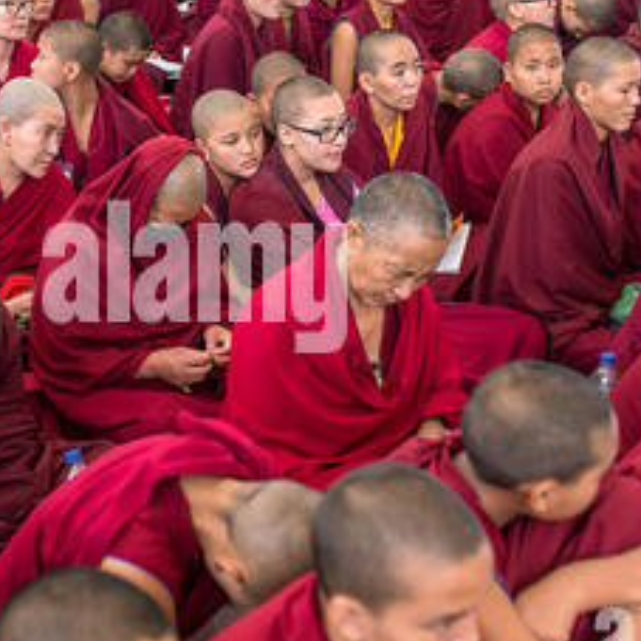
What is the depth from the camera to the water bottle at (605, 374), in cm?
403.5
